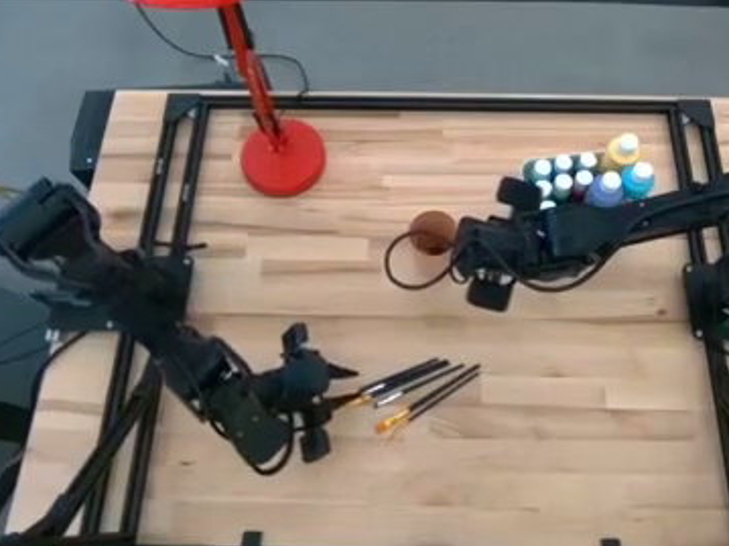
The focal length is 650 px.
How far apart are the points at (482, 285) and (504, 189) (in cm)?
13.7
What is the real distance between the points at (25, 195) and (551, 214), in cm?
57.3
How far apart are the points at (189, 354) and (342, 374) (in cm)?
23.4
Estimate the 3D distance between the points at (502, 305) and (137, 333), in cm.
47.1
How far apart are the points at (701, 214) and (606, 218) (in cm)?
10.2
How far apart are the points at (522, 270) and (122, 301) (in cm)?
44.7
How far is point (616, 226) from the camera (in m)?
0.723
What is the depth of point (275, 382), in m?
0.834
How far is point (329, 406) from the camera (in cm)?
85.4
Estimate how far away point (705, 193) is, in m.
0.681
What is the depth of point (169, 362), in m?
0.744
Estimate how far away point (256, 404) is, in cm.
75.6
